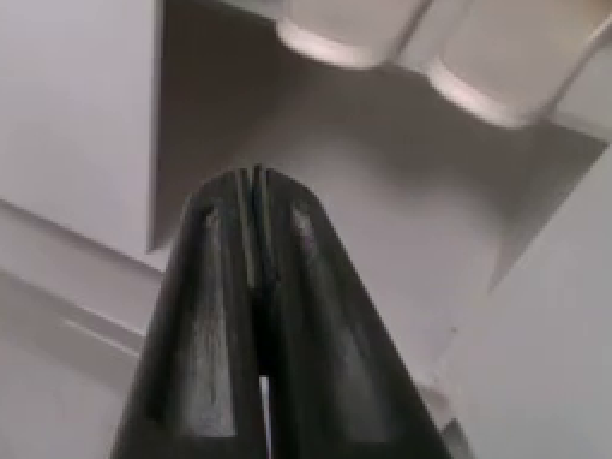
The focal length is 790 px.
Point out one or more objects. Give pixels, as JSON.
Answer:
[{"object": "white slippers", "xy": [512, 25]}]

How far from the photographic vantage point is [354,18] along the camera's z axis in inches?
20.18

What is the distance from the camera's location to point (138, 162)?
610mm

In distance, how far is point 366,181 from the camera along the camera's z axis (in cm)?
74.4

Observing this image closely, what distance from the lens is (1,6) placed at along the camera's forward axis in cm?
51.9

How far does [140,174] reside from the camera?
0.617 metres
